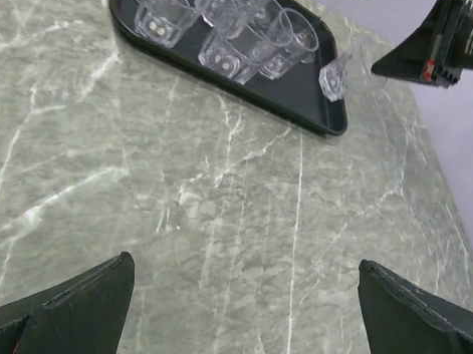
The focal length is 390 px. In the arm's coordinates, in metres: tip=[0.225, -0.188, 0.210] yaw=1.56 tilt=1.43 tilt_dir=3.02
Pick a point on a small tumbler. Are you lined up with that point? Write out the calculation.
Small tumbler: at (236, 54)
Spot straight below the gripper: (90, 347)
Gap right in the picture ~ 0.094 m
Gap up in the picture ~ 0.372 m
Picture right, in the arm's axes = (cos(yaw), sin(yaw)) = (cos(1.56), sin(1.56)) = (0.011, 1.000)
Picture up, in the arm's axes = (-sin(yaw), cos(yaw)) = (-1.000, 0.011)
Move = gap right * picture right + gap up * picture up = 0.094 * (0.011, 1.000) + 0.372 * (-1.000, 0.011) = (-0.371, 0.098) m
New position = tip + move = (0.225, -0.188) + (-0.371, 0.098) = (-0.146, -0.090) m
Length of the move = sqrt((-0.371)**2 + 0.098**2) = 0.384 m
Lined up (within 0.02 m)? 0.384 >= 0.02, so no
